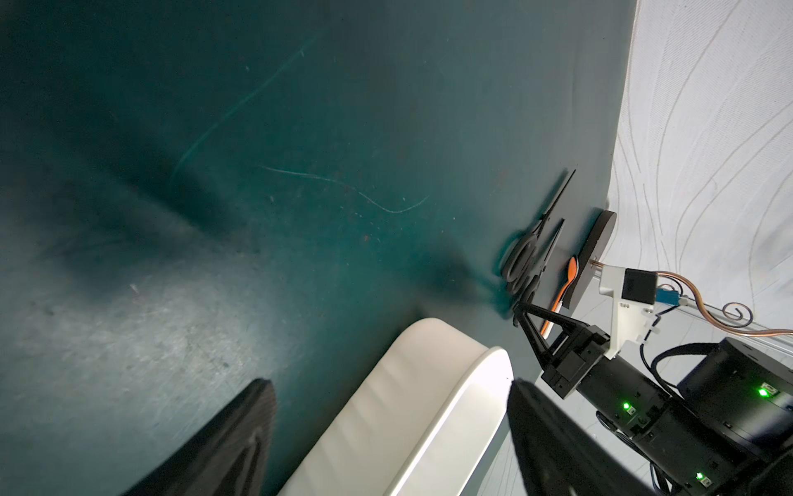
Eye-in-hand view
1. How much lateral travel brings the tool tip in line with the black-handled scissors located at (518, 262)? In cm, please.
The horizontal offset in the image from the tool tip to the black-handled scissors located at (518, 262) is 15 centimeters right.
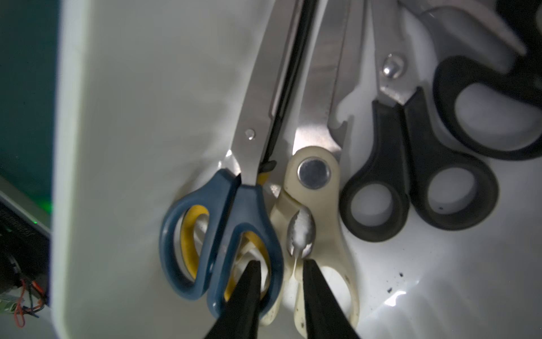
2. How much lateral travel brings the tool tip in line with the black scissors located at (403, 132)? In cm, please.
The horizontal offset in the image from the tool tip to the black scissors located at (403, 132) is 5 centimeters right.
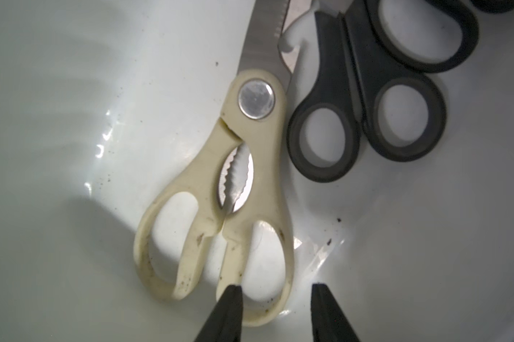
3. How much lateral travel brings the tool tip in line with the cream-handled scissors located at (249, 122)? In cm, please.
The horizontal offset in the image from the tool tip to the cream-handled scissors located at (249, 122) is 1 centimeter left.
